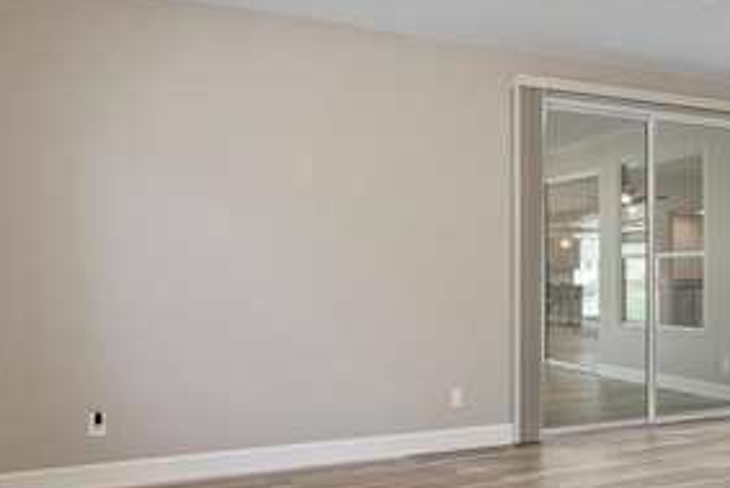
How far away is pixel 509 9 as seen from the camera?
13.4ft

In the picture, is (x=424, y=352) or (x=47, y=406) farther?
(x=424, y=352)

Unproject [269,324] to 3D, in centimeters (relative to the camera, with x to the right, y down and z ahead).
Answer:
(-55, 48, 425)

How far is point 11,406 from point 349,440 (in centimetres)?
188

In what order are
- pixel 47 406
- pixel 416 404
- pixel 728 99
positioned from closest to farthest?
pixel 47 406, pixel 416 404, pixel 728 99

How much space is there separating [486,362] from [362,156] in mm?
1634

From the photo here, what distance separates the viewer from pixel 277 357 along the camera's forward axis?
4.25 m

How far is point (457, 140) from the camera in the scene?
4.72 m

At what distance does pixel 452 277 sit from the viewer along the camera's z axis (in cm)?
468

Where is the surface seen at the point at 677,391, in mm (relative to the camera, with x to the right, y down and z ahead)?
(2622, 1230, 5656)

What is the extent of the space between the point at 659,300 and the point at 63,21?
15.1 ft

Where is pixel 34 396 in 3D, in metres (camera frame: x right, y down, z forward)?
(-1.72, 0.80, 3.81)

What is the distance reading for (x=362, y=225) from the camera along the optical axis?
4467 mm

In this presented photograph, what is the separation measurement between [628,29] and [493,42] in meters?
0.88

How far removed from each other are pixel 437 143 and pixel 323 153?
80cm

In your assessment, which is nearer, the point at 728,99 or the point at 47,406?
the point at 47,406

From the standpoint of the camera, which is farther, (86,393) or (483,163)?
(483,163)

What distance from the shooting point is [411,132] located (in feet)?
15.1

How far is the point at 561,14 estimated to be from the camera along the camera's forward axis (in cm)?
415

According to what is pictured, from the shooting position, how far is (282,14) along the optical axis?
4.30m

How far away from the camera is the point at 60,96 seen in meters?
3.90

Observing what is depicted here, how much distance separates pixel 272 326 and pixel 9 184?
159cm

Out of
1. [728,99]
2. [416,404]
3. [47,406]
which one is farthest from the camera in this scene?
[728,99]
